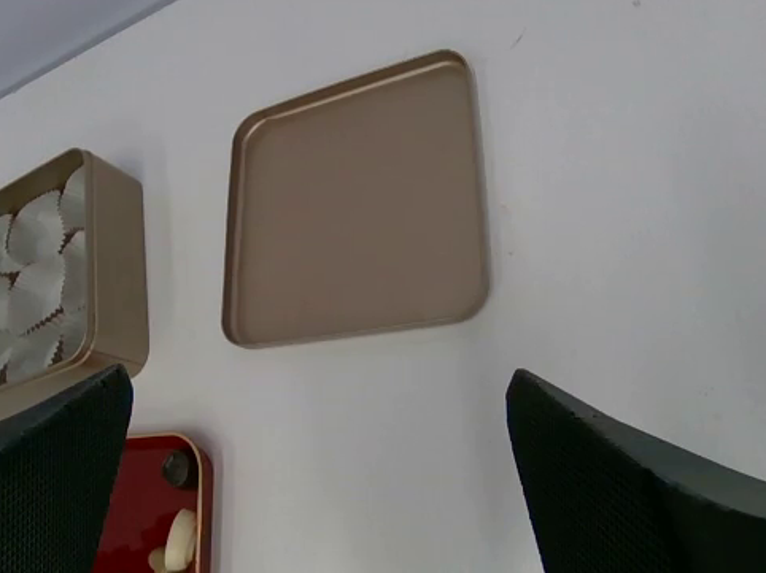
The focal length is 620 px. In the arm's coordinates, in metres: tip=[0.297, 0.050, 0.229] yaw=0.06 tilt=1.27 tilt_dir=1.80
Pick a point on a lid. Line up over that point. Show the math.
Lid: pixel (358, 199)
Where the gripper would land: (525, 468)
Error right in the picture: about -0.092 m
Error up in the picture: about 0.185 m
Picture right, in the arm's axes = (cos(yaw), sin(yaw)) = (cos(0.06), sin(0.06)) = (0.998, 0.060)
Picture up, in the arm's axes = (-sin(yaw), cos(yaw)) = (-0.060, 0.998)
Move = error right * picture right + error up * picture up = -0.092 * (0.998, 0.060) + 0.185 * (-0.060, 0.998) = (-0.103, 0.179) m
New position = tip + move = (0.297, 0.050) + (-0.103, 0.179) = (0.194, 0.229) m
Distance to move = sqrt((-0.103)^2 + 0.179^2) = 0.207 m
Lined up before moving (within 0.02 m)? 0.207 >= 0.02, so no
